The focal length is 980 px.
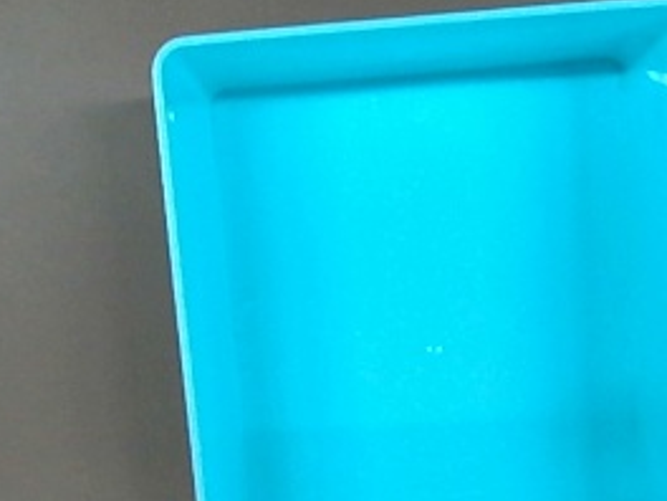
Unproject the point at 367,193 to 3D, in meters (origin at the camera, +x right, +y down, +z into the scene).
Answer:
(0.016, -0.027, 0.479)

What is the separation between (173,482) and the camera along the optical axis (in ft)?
1.601

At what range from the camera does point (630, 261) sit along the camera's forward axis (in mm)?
469

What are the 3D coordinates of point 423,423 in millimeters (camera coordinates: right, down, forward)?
(45, 87, 485)

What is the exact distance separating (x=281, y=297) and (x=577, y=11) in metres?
0.191

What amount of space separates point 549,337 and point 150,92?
22.7 centimetres

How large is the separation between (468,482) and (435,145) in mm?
168

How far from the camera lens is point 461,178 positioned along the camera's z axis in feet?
1.570

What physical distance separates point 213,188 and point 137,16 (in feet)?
0.291

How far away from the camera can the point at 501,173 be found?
0.478 m

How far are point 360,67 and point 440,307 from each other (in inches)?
4.78

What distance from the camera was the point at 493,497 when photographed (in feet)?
1.597

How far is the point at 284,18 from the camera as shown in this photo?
1.555 feet

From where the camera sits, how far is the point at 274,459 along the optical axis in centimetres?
48.6

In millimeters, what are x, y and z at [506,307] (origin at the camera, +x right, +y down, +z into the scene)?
(85, 29, 482)

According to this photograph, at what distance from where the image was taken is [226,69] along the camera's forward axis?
43.6cm

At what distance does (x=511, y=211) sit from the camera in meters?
0.479

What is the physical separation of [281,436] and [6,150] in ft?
0.635
